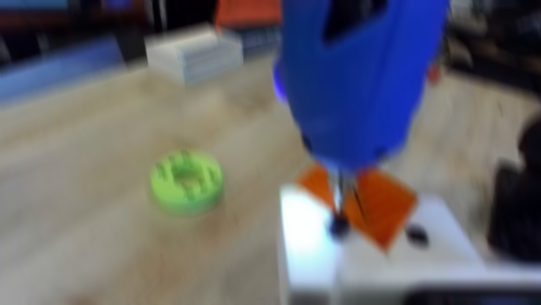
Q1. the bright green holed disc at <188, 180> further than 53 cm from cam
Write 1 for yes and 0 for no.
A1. 0

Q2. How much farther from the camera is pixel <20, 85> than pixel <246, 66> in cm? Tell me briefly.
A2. That's about 48.2 cm.

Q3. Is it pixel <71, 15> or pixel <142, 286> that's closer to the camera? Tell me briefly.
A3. Should be pixel <142, 286>.

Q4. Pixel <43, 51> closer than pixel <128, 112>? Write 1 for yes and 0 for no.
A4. 0

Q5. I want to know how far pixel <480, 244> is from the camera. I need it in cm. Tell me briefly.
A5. About 37.1 cm.

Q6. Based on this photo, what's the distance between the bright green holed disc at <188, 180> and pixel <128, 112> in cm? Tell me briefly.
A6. Just about 20.9 cm.

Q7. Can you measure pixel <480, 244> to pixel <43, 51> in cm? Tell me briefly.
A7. I get 162.8 cm.

